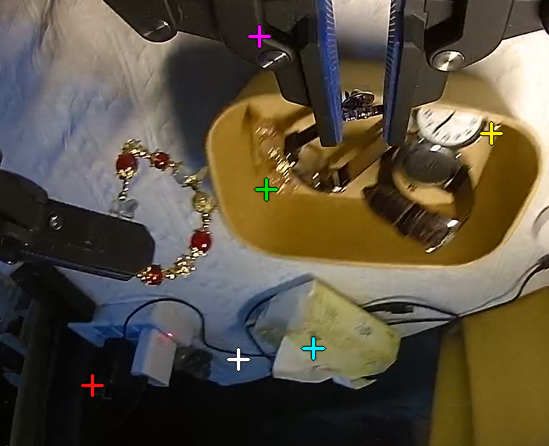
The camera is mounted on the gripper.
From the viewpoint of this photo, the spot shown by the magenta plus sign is 75mm away.
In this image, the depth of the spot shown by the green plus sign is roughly 250mm.
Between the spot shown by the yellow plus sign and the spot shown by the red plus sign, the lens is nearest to the spot shown by the yellow plus sign.
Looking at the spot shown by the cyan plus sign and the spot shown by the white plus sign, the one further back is the spot shown by the white plus sign.
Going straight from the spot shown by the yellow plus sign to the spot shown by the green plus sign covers 143mm.
